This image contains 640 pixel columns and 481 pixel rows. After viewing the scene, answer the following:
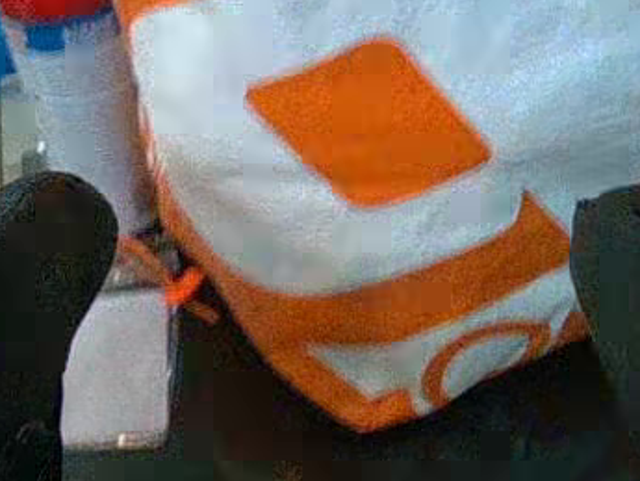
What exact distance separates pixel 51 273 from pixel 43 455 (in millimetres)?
19

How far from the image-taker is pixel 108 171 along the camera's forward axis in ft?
1.206

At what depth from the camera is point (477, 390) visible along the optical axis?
1.197 feet

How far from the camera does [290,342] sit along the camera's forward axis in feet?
1.016

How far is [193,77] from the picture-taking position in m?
0.236

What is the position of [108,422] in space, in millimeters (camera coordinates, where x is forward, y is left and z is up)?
(354, 98, -83)

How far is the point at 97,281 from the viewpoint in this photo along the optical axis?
0.322 ft

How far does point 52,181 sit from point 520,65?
175mm

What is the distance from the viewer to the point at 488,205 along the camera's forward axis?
261 mm

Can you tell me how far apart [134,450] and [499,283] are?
0.180 meters

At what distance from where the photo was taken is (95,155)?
0.360 m

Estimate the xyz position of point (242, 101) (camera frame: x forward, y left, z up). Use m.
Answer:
(0.233, 0.024, 0.043)

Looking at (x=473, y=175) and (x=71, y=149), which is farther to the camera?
(x=71, y=149)

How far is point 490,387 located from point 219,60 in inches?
8.46

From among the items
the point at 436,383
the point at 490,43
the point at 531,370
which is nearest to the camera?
the point at 490,43

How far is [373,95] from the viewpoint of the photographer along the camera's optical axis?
228 millimetres

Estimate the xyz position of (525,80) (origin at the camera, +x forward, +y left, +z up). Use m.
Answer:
(0.233, -0.063, 0.049)

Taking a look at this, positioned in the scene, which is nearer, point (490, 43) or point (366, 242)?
point (490, 43)

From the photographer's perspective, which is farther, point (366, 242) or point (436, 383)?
point (436, 383)

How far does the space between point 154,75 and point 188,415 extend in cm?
17.6

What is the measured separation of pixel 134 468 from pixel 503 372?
0.175 metres

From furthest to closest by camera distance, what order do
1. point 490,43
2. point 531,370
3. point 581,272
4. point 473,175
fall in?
point 531,370
point 473,175
point 490,43
point 581,272

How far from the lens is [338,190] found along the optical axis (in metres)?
0.250
